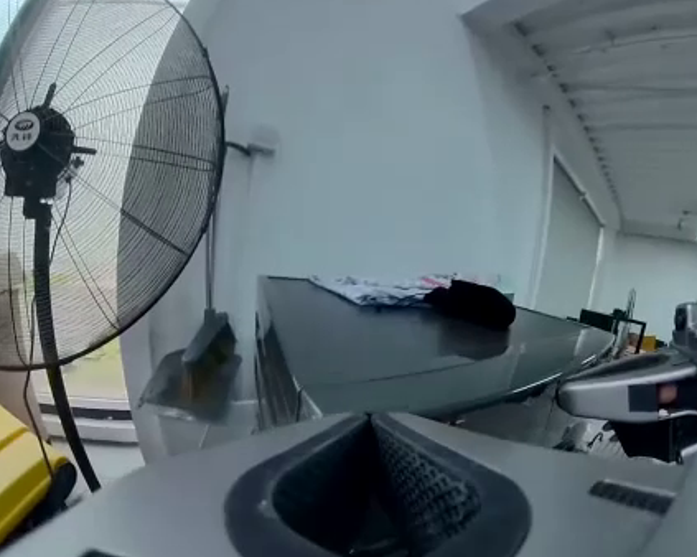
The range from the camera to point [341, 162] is 34.3 inches.
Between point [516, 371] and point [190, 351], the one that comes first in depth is point [516, 371].
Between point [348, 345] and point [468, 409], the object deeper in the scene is point [348, 345].
